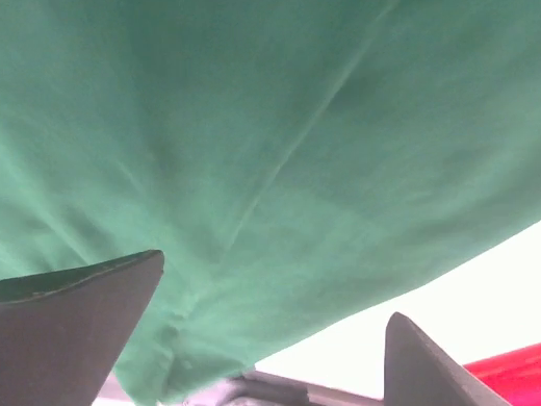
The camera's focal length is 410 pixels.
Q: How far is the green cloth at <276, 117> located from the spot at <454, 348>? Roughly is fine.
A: About 11 inches apart.
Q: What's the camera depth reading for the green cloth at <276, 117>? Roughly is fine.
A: Looks like 6 inches.
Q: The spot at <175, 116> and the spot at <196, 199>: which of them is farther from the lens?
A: Farther: the spot at <196, 199>
